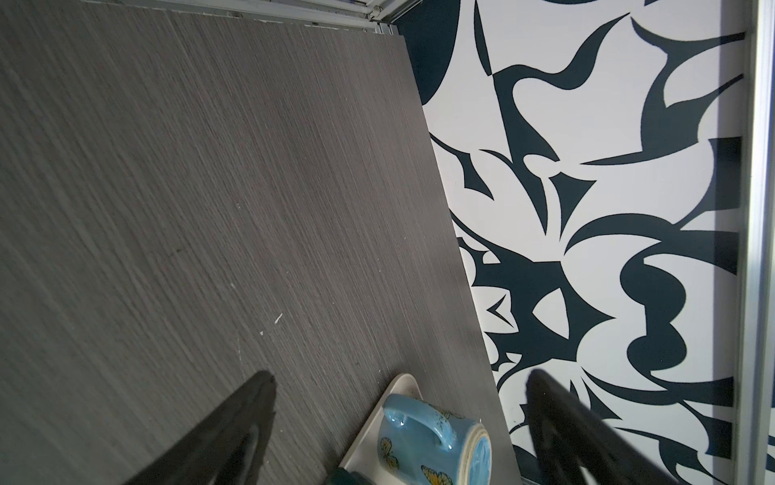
finger alignment to the glossy mug: Right 4.0 centimeters; down 24.4 centimeters
TCP approach distance the glossy mug: 10.8 centimeters
approach-axis distance from the gripper tips to the handle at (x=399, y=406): 13.1 centimeters
jaw alignment to the handle: Right 0.5 centimeters; down 21.7 centimeters
